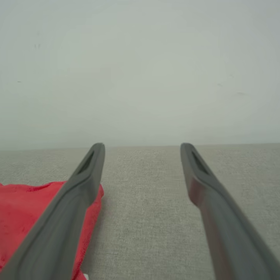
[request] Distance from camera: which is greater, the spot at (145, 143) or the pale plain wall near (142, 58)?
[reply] The spot at (145, 143).
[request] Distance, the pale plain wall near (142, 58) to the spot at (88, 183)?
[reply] About 0.490 m.
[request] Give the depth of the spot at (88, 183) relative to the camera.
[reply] About 0.085 m.
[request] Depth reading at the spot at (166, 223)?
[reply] About 0.236 m.
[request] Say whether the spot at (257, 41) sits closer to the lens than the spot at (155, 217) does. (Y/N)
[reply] N.
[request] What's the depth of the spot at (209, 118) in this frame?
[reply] About 0.555 m.
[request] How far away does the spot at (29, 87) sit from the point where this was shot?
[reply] About 0.602 m.
